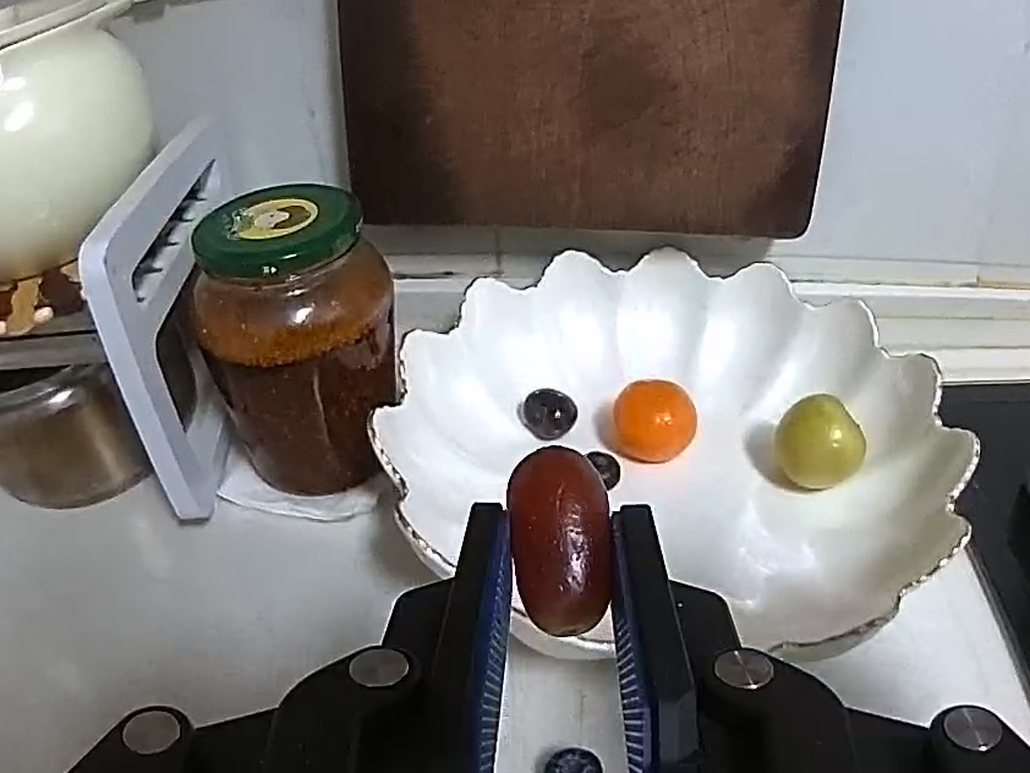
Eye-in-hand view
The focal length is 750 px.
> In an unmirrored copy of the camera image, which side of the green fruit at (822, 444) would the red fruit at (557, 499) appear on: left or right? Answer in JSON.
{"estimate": "left"}
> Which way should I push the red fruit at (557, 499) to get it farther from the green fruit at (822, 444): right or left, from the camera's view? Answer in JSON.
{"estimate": "left"}
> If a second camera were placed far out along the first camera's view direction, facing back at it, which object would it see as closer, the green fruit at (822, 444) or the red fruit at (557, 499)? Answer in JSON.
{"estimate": "the green fruit"}
